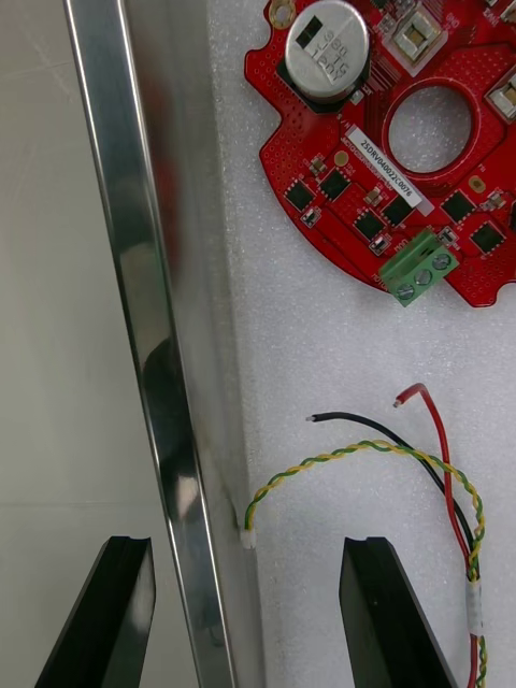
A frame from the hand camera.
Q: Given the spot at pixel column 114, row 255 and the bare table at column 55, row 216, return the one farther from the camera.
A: bare table at column 55, row 216
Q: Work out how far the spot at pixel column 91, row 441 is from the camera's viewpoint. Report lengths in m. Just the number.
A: 0.141
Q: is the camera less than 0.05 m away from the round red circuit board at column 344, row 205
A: no
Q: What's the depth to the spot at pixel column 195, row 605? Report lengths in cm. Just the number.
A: 11.7
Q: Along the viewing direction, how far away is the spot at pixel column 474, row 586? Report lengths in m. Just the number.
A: 0.141
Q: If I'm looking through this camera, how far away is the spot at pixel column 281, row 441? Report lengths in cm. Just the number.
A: 13.1
